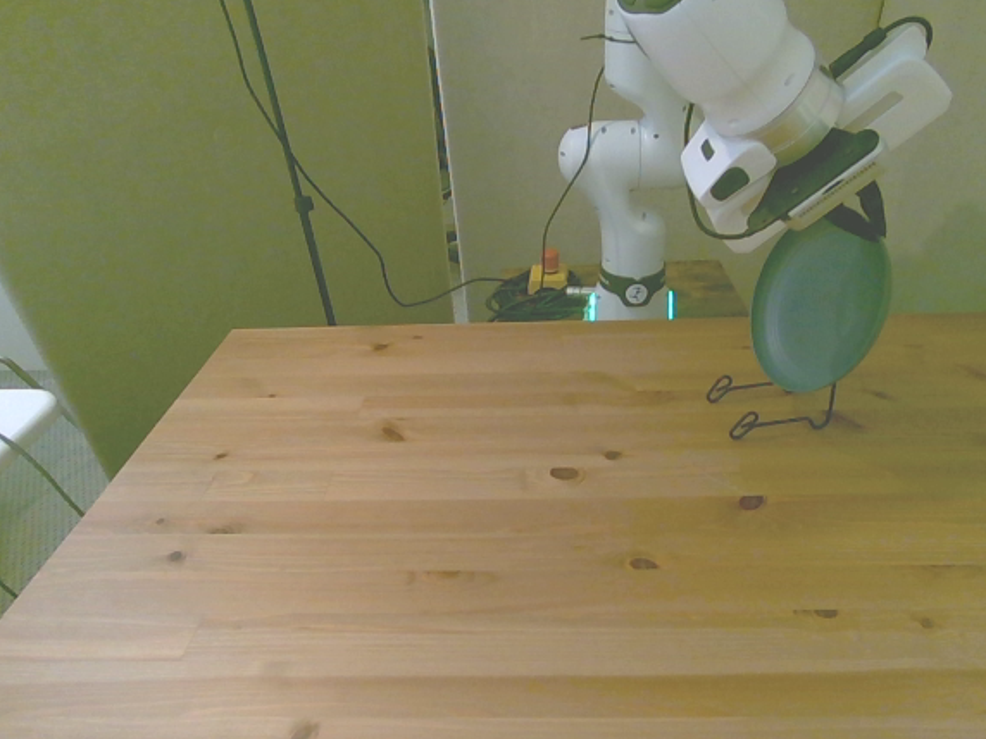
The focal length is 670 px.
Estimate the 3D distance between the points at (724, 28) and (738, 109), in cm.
6.5
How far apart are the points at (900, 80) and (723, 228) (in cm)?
16.2
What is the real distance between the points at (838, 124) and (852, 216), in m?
0.109
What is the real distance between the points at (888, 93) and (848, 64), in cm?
4.0
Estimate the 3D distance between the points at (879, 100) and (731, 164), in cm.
11.8
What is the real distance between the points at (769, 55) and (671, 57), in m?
0.064
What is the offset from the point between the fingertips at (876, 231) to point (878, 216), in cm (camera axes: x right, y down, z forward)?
-1.4, -0.7, -3.0
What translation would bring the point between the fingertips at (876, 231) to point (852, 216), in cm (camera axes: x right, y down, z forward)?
-3.9, -0.7, -3.4
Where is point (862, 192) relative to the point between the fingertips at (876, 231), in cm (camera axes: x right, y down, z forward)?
-4.0, -2.3, -5.4
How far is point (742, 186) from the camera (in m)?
0.527
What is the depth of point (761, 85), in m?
0.454
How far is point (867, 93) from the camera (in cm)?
49.3
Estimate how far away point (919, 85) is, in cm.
49.2
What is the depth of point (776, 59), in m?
0.444
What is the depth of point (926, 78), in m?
0.488
